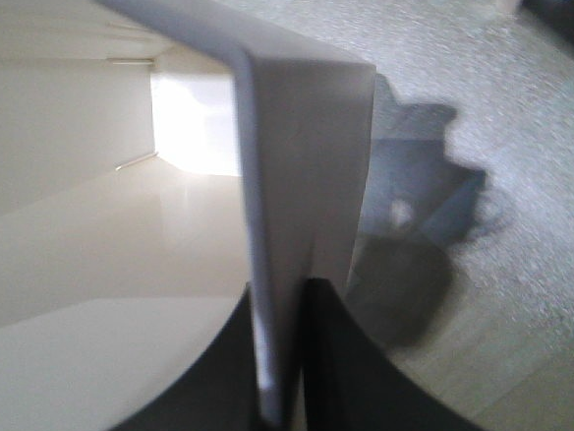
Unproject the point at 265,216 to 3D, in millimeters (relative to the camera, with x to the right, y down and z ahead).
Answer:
(-4, 0, 103)

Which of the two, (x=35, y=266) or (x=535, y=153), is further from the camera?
(x=535, y=153)

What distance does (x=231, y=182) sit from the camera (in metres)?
0.607

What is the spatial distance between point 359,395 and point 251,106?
0.054 meters

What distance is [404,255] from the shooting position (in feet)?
2.409

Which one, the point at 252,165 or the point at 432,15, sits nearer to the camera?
the point at 252,165

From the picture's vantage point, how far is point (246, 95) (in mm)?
92

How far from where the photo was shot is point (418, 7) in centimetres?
68.6

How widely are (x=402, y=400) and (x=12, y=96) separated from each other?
0.390 metres

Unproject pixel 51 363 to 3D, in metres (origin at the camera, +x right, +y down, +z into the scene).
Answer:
(-0.130, 0.082, 0.275)

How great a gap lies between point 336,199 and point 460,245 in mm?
571

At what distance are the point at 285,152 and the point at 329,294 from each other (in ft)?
0.110

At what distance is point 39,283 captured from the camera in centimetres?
34.2

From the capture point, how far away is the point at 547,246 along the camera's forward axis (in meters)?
0.687

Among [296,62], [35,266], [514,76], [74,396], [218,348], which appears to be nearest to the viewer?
[218,348]

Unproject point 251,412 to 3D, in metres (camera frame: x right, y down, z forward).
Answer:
(-0.005, 0.027, 0.068)

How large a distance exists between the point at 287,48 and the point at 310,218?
0.156ft

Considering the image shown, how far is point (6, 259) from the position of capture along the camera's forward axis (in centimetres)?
36.7

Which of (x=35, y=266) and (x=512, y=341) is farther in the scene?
(x=512, y=341)

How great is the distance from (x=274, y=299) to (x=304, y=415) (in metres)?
0.022

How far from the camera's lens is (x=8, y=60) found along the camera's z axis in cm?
35.4

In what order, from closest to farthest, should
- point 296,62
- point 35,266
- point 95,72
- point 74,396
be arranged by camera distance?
point 296,62 → point 74,396 → point 35,266 → point 95,72

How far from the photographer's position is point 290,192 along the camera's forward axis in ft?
0.379
